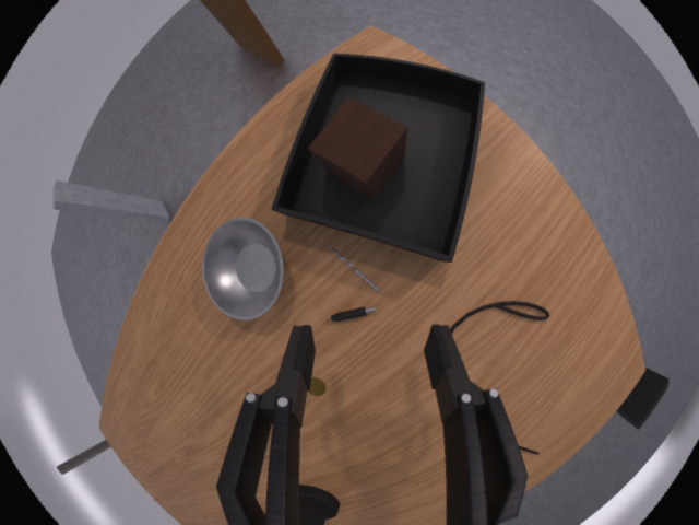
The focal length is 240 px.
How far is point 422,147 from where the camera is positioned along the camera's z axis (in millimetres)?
224

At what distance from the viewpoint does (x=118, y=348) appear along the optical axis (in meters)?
0.339

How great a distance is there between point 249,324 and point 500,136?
1.193 ft

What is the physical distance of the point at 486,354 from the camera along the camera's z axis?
219 mm

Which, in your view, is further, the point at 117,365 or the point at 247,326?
the point at 117,365

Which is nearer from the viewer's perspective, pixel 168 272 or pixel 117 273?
pixel 168 272

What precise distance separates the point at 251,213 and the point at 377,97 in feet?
0.645

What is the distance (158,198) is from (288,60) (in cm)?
130.4

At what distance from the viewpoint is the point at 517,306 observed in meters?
0.213

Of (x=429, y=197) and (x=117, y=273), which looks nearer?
(x=429, y=197)

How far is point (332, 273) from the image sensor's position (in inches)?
9.71

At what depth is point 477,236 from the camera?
0.721 ft

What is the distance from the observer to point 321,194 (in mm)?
244

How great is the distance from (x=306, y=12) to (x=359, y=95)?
1941 millimetres

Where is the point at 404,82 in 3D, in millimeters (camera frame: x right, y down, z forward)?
(64, -209, 224)

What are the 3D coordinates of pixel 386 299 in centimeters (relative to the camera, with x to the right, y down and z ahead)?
(3.6, 3.6, 23.8)

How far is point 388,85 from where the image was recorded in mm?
228
